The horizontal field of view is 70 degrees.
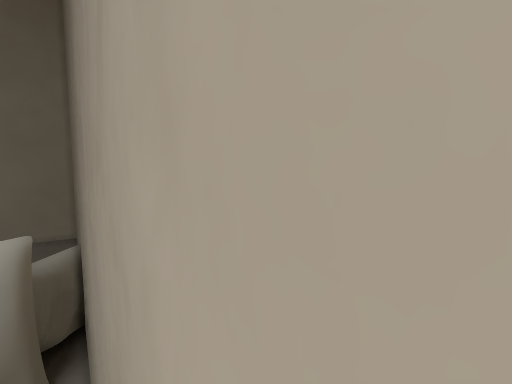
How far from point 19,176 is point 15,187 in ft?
0.286

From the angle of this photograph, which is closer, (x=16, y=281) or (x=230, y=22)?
(x=230, y=22)

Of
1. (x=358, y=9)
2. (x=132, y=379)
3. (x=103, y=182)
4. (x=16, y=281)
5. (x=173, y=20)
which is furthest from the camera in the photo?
(x=16, y=281)

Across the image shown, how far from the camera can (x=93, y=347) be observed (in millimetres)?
1199

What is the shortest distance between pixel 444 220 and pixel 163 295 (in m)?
0.185

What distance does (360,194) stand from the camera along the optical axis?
0.208 feet

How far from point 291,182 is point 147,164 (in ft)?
0.533

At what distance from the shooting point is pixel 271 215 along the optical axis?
9.2cm

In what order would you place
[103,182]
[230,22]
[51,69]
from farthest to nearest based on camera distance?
[51,69] → [103,182] → [230,22]

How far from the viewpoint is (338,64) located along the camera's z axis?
66 millimetres

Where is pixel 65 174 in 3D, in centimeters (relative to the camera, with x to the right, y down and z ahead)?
(-138.0, -12.7, 266.1)

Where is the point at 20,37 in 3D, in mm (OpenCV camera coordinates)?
(-1421, -933, 2217)

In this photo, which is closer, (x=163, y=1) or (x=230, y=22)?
(x=230, y=22)

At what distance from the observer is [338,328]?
71 mm

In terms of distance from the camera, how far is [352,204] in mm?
65

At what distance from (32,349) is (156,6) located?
5.895ft

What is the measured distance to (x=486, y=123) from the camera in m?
0.044

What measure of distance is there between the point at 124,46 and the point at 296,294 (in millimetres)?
257

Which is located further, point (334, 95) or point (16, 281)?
point (16, 281)

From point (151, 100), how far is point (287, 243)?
15.0 centimetres

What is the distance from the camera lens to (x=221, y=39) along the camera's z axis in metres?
0.113

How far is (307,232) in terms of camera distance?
0.078 m

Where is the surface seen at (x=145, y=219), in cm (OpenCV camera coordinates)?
(-7.3, 1.8, 24.3)
